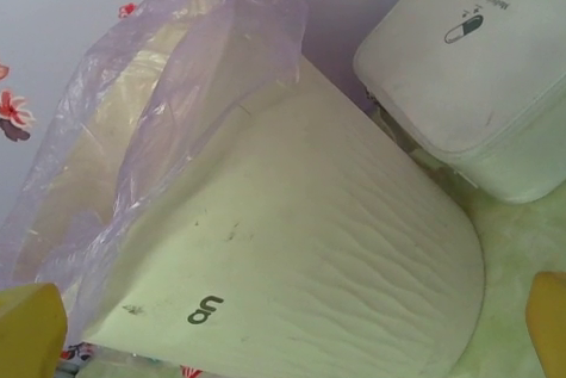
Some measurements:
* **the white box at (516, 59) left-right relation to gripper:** Right.
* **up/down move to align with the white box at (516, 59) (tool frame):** Down: 0.04 m.
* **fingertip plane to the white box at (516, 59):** 0.29 m.
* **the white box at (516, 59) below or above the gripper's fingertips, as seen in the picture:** Above.
